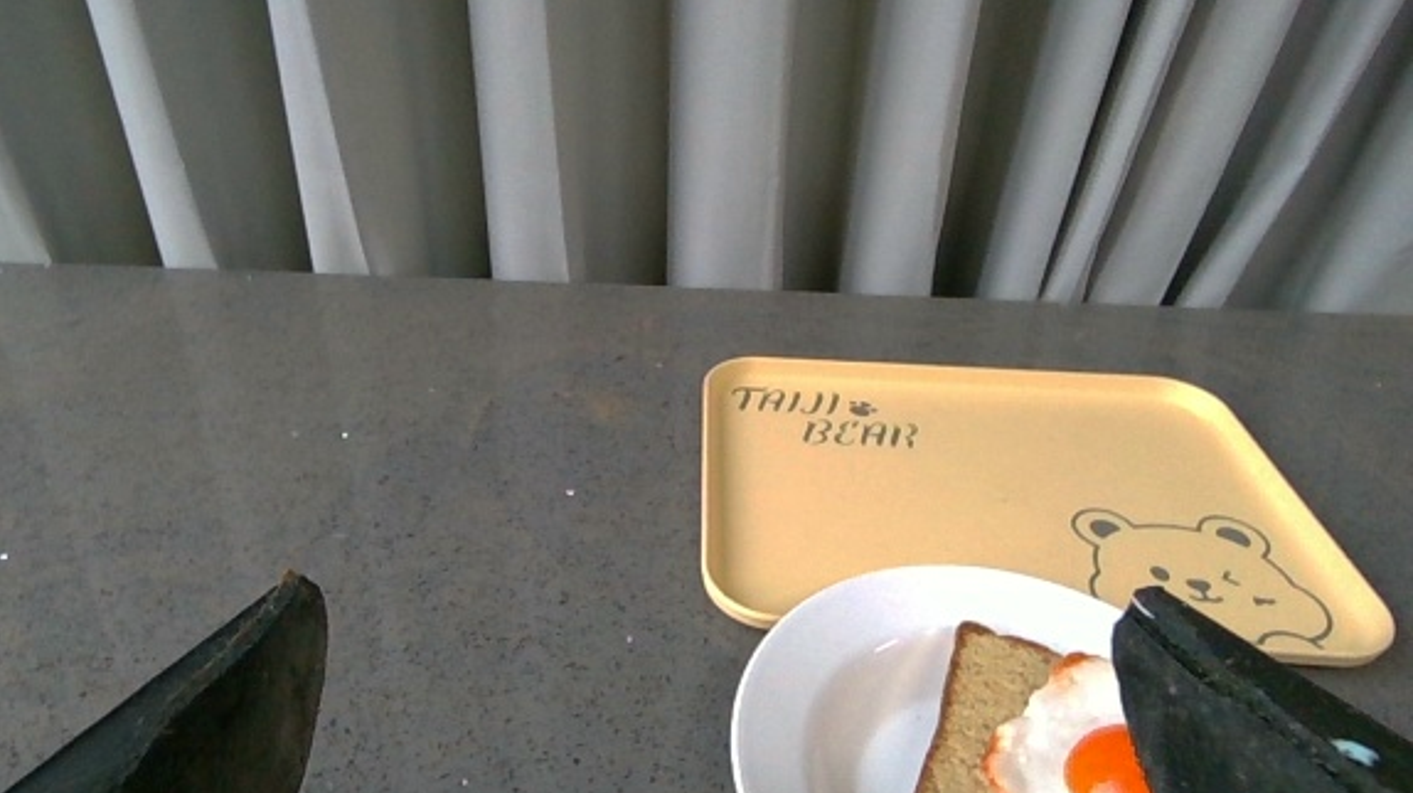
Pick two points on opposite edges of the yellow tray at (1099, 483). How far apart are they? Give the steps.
Physical span ≈ 30.2 cm
Opposite edges: (705, 483), (1324, 527)
Apparent span = √((1324 - 705)² + (527 - 483)²) = 621 px
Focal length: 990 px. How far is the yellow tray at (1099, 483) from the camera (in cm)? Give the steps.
Depth = focal length · physical span / apparent span = 990 · 30.2 / 621 = 48.1 cm
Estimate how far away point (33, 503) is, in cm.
50.8
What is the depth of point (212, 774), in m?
0.078
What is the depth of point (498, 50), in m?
0.623
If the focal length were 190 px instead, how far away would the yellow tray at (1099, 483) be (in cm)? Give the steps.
Depth = focal length · physical span / apparent span = 190 · 30.2 / 621 = 9.2 cm
